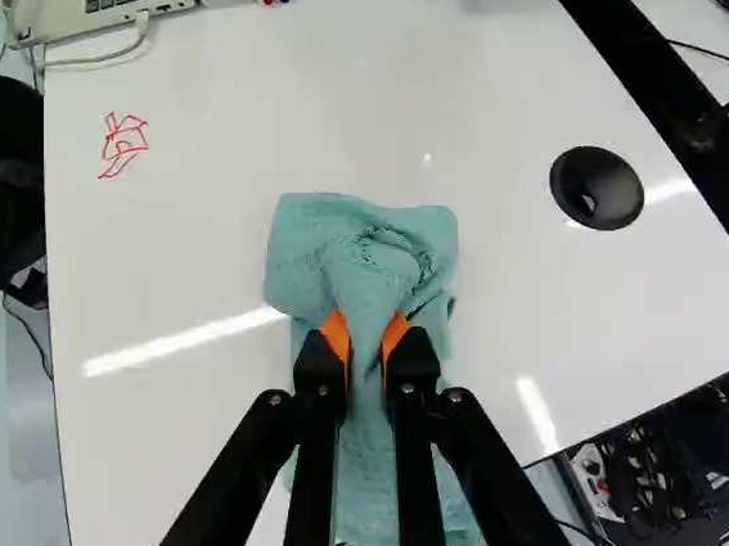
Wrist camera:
[INFO] est. distance the red line-drawn scrawl to the white flat-topped bench (inches): 11.1
[INFO] the black disc physical width (inches): 3.6
[INFO] the desk z distance from camera (inches): 10.6
[INFO] distance from camera to the black disc (inches): 11.4
[INFO] Distance (the desk, the black disc) (inches): 14.9
